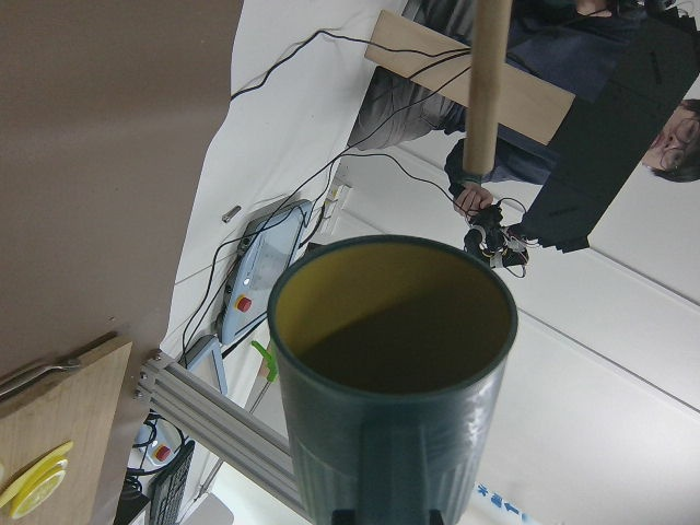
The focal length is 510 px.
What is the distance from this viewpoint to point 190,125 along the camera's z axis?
1.505 ft

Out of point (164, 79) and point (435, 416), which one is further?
point (164, 79)

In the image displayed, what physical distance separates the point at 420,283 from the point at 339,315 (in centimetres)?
3.5

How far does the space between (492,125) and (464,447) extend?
107 millimetres

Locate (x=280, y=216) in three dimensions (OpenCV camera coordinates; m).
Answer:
(-0.136, -0.096, 0.986)

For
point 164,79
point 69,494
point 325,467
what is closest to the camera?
point 325,467

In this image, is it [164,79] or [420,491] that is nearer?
[420,491]

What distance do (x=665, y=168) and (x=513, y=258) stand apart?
2.094 feet

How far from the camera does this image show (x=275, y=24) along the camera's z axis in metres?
0.684

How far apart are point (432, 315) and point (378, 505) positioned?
9.5 centimetres

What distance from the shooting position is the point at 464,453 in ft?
0.511

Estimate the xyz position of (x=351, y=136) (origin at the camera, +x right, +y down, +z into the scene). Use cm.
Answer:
(0.3, -31.6, 124.2)

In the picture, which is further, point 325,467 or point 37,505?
point 37,505

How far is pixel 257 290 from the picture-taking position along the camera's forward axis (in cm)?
105.2

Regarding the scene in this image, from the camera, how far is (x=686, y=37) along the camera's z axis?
80.9 centimetres

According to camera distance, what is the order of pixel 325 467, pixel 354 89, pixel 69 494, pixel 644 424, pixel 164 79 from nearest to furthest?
pixel 325 467 → pixel 164 79 → pixel 69 494 → pixel 354 89 → pixel 644 424

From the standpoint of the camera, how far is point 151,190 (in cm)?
45.9

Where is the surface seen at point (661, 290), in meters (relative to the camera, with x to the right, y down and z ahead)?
(1.333, 0.107, 2.180)

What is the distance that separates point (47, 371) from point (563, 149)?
2.874 feet

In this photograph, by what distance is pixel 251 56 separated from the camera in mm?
672

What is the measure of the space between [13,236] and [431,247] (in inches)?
11.99

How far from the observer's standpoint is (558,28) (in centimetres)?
129.5

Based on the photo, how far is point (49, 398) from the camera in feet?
1.485
